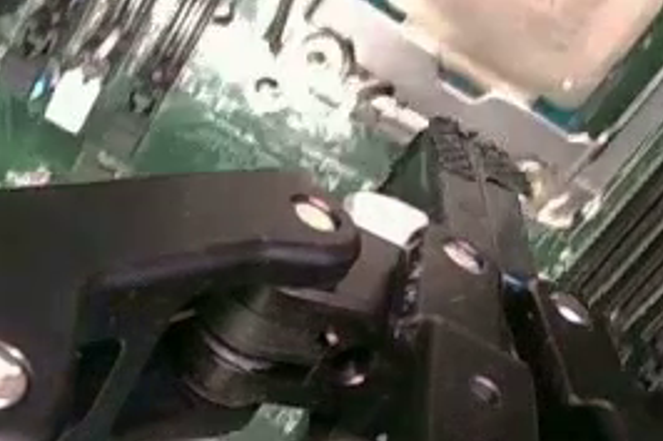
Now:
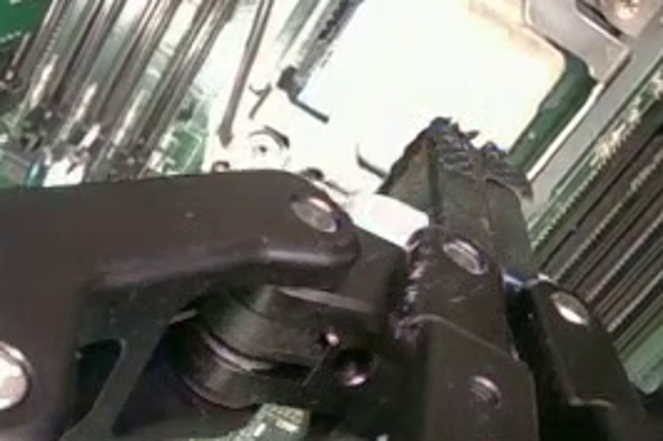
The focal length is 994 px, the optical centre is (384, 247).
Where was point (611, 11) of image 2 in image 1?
out of view
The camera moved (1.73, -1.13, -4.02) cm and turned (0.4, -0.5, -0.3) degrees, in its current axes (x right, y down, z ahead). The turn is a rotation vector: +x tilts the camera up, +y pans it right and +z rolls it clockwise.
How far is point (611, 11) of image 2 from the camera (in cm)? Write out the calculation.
Match in image 1: out of view, so can't triangulate
Depth by eye ≈ 20.0 cm
